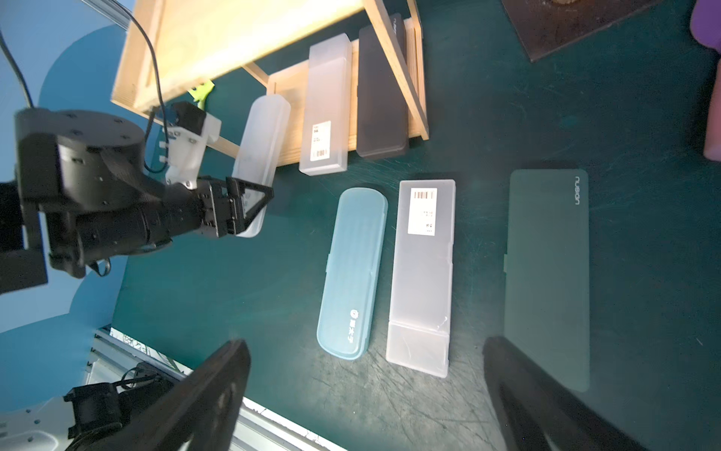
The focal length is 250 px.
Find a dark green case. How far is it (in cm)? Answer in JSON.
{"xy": [546, 257], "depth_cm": 26.3}
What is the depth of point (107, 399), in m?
0.401
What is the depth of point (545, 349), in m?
0.249
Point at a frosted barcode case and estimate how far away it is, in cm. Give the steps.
Location: (326, 119)
Edges: (322, 174), (334, 36)
Apparent span = sqrt((334 - 322)**2 + (174 - 36)**2) = 139 px
True span ~ 21.6 cm
Depth = focal length * true span / apparent span = 250 * 21.6 / 139 = 38.8 cm
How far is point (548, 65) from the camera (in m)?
0.314
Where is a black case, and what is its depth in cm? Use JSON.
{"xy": [381, 102], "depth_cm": 35.6}
